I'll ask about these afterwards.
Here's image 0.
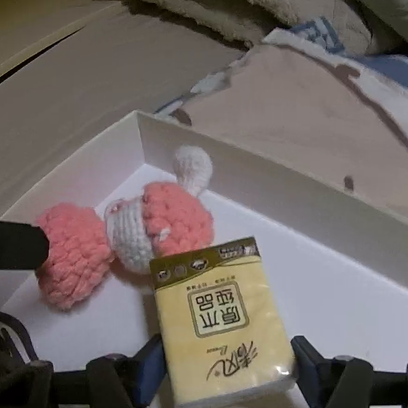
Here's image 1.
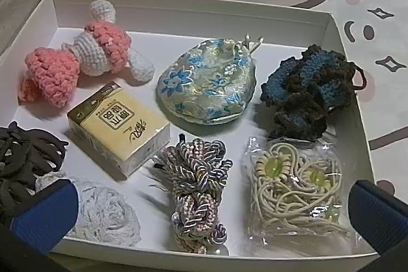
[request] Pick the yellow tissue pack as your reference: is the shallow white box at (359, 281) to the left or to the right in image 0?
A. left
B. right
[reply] B.
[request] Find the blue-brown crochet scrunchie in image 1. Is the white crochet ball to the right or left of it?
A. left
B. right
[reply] A.
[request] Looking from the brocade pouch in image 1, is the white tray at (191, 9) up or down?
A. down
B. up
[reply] B.
